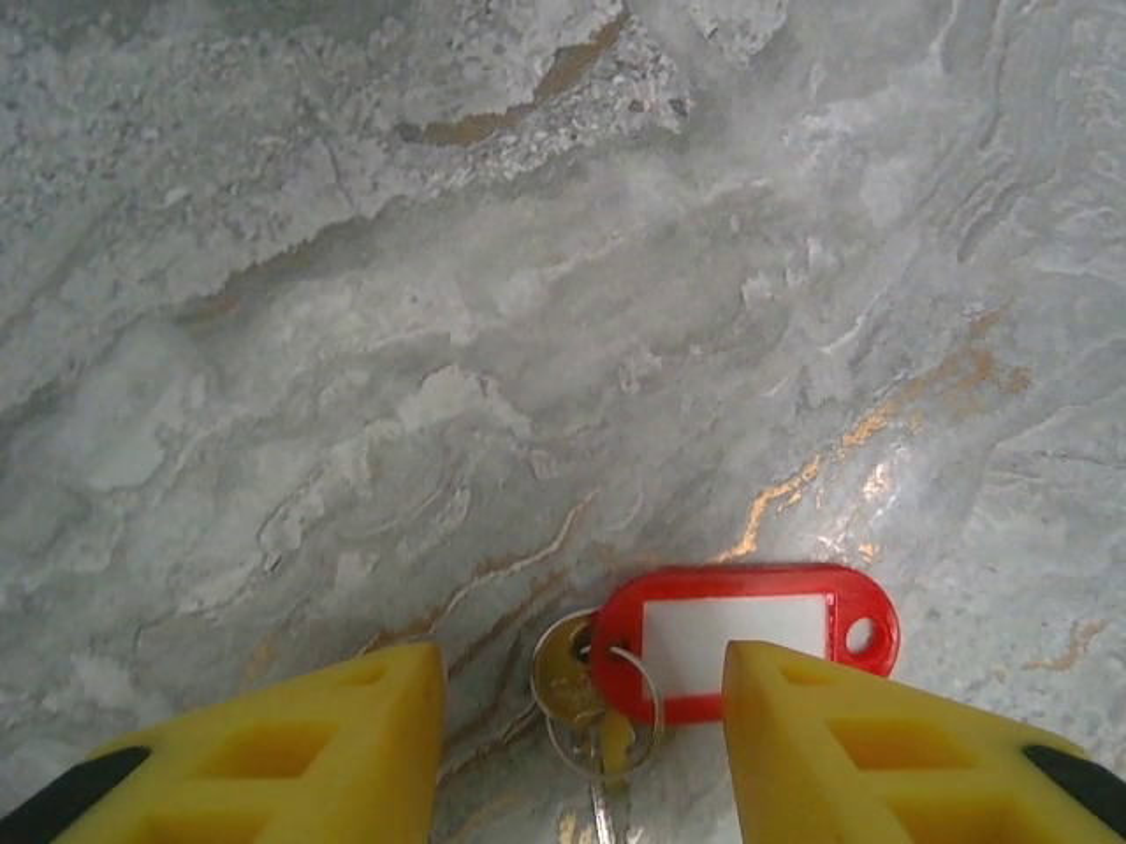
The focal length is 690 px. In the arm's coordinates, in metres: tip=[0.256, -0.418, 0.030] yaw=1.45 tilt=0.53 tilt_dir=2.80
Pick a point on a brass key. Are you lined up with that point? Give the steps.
Brass key: pixel (565, 667)
Spot straight below the gripper: (575, 668)
Offset right in the picture ~ -0.002 m
Offset up in the picture ~ 0.000 m
Picture right, in the arm's axes = (cos(yaw), sin(yaw)) = (cos(1.45), sin(1.45)) = (0.121, 0.993)
Picture up, in the arm's axes = (-sin(yaw), cos(yaw)) = (-0.993, 0.121)
Move = offset right * picture right + offset up * picture up = -0.002 * (0.121, 0.993) + 0.000 * (-0.993, 0.121) = (0.000, -0.002) m
New position = tip + move = (0.256, -0.418) + (0.000, -0.002) = (0.256, -0.420) m
Length of the move = sqrt(0.000**2 + (-0.002)**2) = 0.002 m
Lined up (within 0.02 m)? 0.002 < 0.02, so yes
